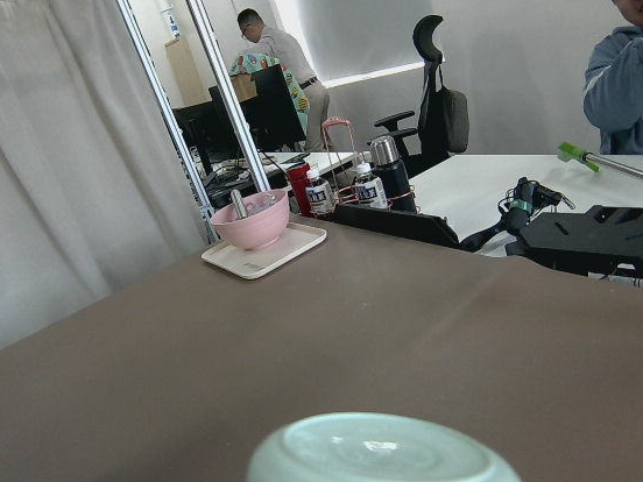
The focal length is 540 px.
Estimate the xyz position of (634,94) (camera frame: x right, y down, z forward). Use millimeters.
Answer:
(718, -336, 1243)

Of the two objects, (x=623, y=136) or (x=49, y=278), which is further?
(x=49, y=278)

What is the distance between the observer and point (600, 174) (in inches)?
50.47

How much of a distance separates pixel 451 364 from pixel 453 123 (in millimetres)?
2244

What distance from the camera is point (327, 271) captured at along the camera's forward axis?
1.04 meters

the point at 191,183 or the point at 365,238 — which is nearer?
the point at 365,238

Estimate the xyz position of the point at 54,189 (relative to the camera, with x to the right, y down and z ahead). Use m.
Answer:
(-0.878, -0.170, 1.753)

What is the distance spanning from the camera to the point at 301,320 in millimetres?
890

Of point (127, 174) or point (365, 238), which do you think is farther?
point (127, 174)

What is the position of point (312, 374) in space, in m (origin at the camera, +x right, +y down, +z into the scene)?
(-0.012, 0.182, 0.738)

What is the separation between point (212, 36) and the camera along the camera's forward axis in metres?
1.33

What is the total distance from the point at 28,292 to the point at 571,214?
64.85 inches

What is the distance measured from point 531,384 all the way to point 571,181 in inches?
33.90

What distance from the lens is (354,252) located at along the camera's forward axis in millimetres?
1079

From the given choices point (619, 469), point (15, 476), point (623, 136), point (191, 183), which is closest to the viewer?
point (619, 469)

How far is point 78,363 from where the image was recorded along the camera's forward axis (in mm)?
1022

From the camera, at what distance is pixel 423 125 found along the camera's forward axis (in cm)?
280.8

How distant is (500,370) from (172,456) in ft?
1.35

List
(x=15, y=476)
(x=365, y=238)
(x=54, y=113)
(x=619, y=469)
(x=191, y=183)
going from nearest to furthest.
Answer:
(x=619, y=469) < (x=15, y=476) < (x=365, y=238) < (x=54, y=113) < (x=191, y=183)

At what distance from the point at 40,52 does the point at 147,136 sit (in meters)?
0.41

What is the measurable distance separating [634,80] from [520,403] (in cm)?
96.4

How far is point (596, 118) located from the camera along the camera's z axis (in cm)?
138.7

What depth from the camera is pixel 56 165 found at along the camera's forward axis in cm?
176.2
